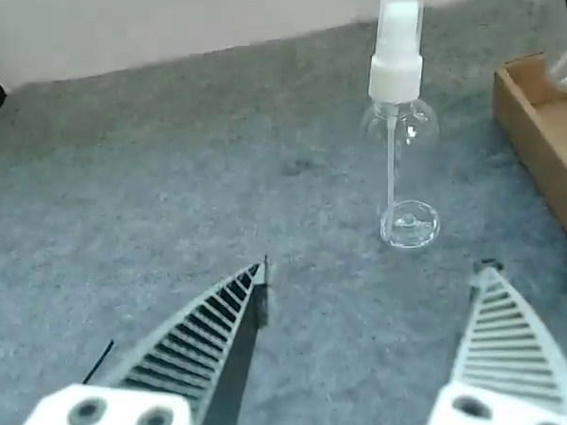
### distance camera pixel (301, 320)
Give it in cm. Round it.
I'd say 26 centimeters.

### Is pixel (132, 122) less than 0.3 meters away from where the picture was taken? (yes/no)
no

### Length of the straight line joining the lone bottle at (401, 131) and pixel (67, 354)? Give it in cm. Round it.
Somewhere around 25 centimeters.

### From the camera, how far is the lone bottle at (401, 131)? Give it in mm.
204 millimeters or so.

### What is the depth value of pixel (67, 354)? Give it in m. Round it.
Close to 0.29 meters.

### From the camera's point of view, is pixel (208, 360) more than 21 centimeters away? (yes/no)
no

